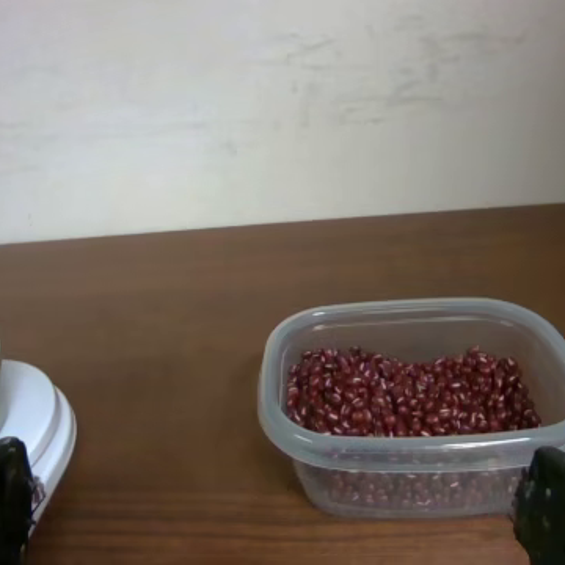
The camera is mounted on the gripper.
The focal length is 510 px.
how far should the hand go to the side and up or down to be in front of the bowl at (463, 470)
Report lengths in metres. Answer: right by 0.077 m and down by 0.093 m
What's the forward offset of the bowl at (463, 470) from the fingertips along the tool axis (metres)? Answer: 0.093 m
